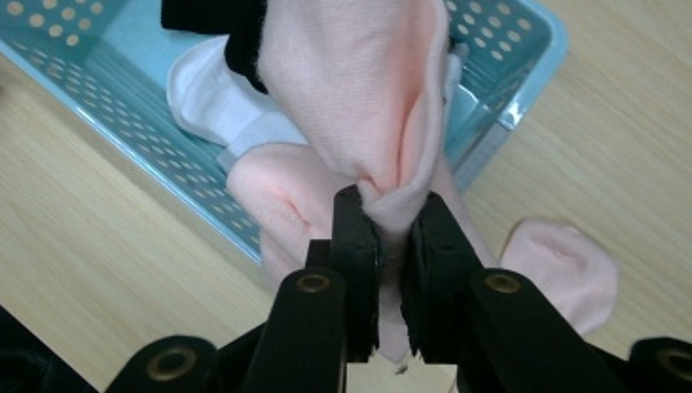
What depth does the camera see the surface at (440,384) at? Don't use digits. thirty-one centimetres
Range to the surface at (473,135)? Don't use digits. twenty-five centimetres
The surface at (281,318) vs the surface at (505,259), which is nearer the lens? the surface at (281,318)
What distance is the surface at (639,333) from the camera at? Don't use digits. thirty centimetres
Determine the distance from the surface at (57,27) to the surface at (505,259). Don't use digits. thirty-six centimetres
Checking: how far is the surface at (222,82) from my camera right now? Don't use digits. thirty-one centimetres
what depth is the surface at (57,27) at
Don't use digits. twenty-nine centimetres
